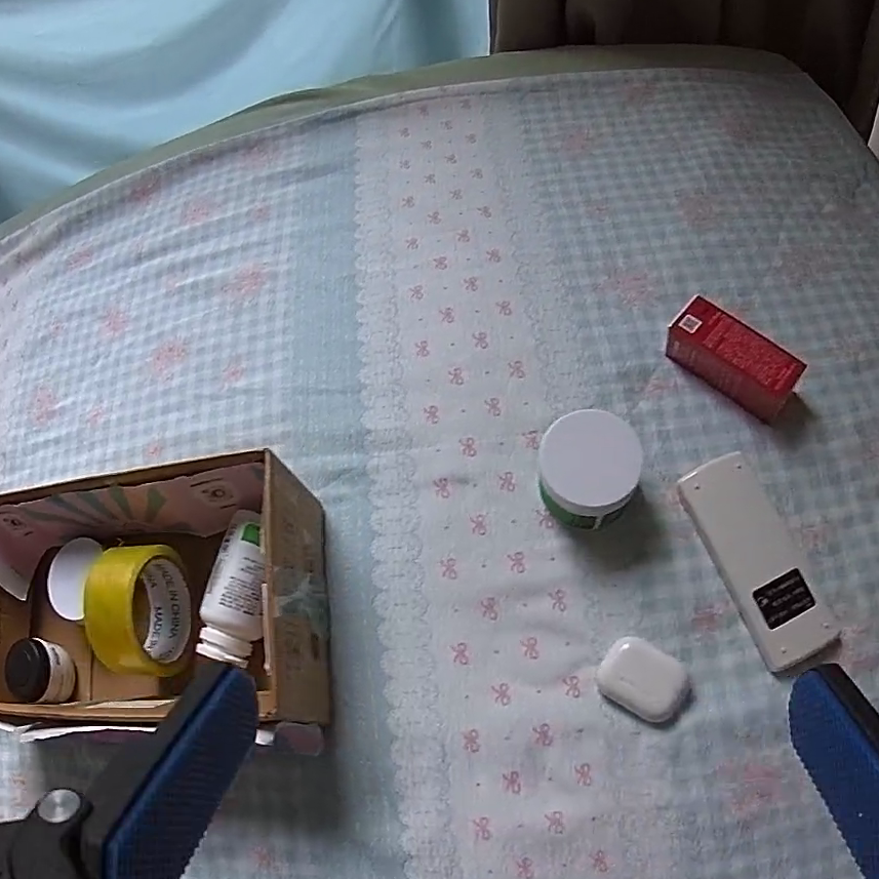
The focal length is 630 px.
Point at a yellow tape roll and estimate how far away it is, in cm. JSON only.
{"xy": [135, 607], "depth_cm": 38.2}
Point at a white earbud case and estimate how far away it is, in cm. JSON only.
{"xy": [643, 679], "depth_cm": 39.6}
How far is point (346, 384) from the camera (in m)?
0.508
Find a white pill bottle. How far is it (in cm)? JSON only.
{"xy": [233, 587], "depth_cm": 40.1}
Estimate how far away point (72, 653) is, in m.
0.435
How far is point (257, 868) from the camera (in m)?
0.367
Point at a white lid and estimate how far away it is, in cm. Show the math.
Position in the image: (589, 469)
Edges: (590, 409), (590, 515)
Span in pixels = 515 − 409 = 106 px
Physical span ≈ 7.3 cm
Distance from the camera = focal length × physical span ÷ span in pixels = 630 × 7.3 ÷ 106 = 43.4 cm
